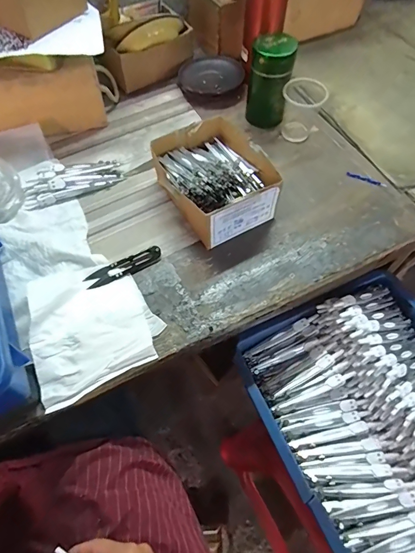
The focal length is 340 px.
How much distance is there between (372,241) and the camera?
455 mm

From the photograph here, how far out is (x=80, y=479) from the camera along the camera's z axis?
375 millimetres

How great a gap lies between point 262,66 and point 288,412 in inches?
19.35

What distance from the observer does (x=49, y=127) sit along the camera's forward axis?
0.54 m

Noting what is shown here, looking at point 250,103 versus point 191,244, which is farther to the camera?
point 250,103

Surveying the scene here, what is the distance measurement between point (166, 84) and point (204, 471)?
0.87 metres

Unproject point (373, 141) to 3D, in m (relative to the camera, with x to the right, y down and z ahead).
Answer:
(0.262, -0.214, 0.545)

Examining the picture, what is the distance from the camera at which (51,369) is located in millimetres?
370

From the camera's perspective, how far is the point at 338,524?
0.41 meters

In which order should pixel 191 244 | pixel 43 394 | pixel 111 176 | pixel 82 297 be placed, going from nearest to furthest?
1. pixel 43 394
2. pixel 82 297
3. pixel 191 244
4. pixel 111 176

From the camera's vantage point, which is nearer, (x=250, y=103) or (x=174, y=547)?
(x=174, y=547)

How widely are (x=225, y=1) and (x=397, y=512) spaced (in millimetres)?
787

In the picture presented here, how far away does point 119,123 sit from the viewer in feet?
1.91

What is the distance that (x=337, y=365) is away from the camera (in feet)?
1.54

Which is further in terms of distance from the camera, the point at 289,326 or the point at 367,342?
the point at 289,326

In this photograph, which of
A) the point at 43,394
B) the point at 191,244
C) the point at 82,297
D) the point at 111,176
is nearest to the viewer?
the point at 43,394

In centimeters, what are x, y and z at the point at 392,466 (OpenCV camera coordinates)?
(23.4, 24.0, 43.5)

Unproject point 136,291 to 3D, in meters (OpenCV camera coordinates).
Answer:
(-0.087, 0.018, 0.419)

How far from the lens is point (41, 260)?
426mm

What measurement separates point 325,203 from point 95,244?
0.33 metres

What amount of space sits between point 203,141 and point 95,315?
290mm

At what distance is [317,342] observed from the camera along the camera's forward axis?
48.9cm

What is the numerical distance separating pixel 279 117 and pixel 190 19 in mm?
308
